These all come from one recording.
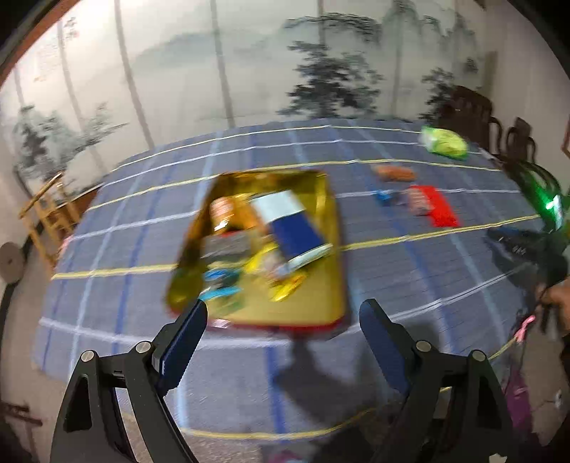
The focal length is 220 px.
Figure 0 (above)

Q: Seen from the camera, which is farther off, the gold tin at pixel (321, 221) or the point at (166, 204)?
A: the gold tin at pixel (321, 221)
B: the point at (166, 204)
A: B
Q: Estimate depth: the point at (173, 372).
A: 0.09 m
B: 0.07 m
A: B
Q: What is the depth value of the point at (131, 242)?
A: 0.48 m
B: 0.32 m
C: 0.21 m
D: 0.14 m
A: B
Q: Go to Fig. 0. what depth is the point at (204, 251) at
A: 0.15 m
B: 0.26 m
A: B
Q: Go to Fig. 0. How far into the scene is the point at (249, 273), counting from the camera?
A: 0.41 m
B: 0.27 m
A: B
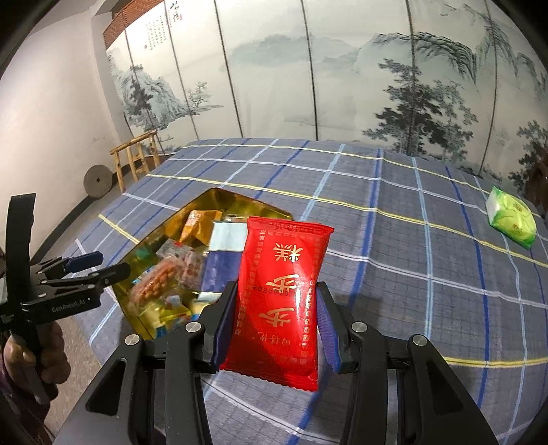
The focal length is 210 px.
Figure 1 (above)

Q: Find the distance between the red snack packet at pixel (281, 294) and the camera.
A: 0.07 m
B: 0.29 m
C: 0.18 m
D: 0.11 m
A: D
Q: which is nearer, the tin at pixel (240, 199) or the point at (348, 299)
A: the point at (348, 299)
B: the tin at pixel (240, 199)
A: A
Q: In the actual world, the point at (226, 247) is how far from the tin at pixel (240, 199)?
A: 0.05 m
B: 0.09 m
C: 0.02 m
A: B
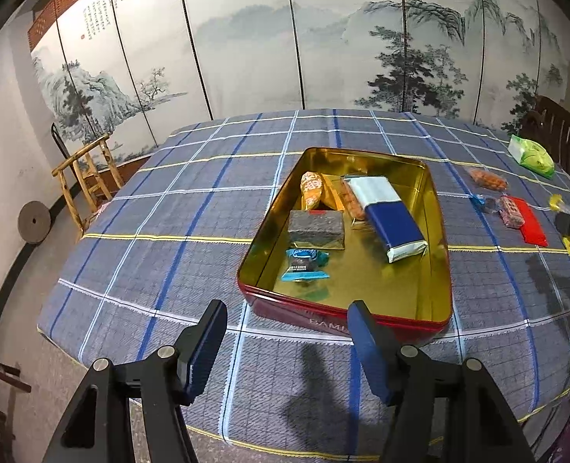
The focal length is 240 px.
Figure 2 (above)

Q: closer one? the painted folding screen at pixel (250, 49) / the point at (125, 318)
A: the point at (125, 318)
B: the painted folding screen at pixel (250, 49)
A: A
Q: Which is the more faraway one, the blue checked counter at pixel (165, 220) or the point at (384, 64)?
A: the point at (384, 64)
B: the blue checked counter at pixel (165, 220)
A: A
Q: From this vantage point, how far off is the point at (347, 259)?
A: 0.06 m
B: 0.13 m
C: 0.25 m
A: C
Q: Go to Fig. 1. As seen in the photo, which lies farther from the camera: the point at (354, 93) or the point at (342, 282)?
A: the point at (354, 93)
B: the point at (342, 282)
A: A
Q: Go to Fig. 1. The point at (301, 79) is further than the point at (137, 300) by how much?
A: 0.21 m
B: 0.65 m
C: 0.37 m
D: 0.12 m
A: B
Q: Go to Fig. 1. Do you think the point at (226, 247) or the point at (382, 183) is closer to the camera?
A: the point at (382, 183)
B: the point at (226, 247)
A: B
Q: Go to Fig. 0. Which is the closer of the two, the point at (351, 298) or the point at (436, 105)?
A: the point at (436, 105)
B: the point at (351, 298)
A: B
